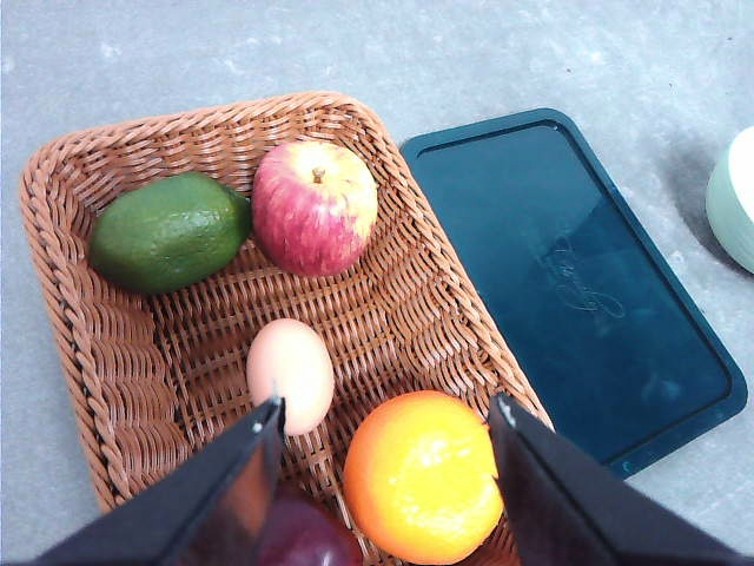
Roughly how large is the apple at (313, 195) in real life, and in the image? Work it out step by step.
Real span ≈ 7.5 cm
Edge pixels: (313, 142), (313, 275)
Apparent span = 275 - 142 = 133 px
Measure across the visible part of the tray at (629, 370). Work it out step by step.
Real span ≈ 27.4 cm
Edge pixels: (485, 122), (676, 447)
Apparent span = sqrt((676 - 485)^2 + (447 - 122)^2) = 377 px
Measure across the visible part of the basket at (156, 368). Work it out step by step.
Real span ≈ 19.8 cm
Edge pixels: (63, 370), (460, 264)
Apparent span = sqrt((460 - 63)^2 + (370 - 264)^2) = 411 px
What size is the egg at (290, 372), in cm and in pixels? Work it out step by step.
Real span ≈ 5.9 cm
Edge pixels: (290, 318), (290, 434)
Apparent span = 434 - 318 = 116 px
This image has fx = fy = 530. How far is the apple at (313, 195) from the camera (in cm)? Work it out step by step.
Distance = focal length * real span / apparent span = 530 * 7.5 / 133 = 29.9 cm
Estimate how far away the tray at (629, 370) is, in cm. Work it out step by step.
Distance = focal length * real span / apparent span = 530 * 27.4 / 377 = 38.5 cm
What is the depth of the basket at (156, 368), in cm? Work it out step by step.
Distance = focal length * real span / apparent span = 530 * 19.8 / 411 = 25.5 cm
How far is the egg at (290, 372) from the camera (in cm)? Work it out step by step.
Distance = focal length * real span / apparent span = 530 * 5.9 / 116 = 27.0 cm
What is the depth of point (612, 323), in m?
0.380
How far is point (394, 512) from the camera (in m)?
0.235
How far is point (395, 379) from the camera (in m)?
0.320
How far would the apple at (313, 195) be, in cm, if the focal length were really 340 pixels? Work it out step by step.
Distance = focal length * real span / apparent span = 340 * 7.5 / 133 = 19.2 cm
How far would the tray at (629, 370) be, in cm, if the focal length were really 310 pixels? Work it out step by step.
Distance = focal length * real span / apparent span = 310 * 27.4 / 377 = 22.5 cm
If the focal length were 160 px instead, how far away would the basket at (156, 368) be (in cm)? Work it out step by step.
Distance = focal length * real span / apparent span = 160 * 19.8 / 411 = 7.7 cm
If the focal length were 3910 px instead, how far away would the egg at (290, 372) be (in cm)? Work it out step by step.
Distance = focal length * real span / apparent span = 3910 * 5.9 / 116 = 198.9 cm
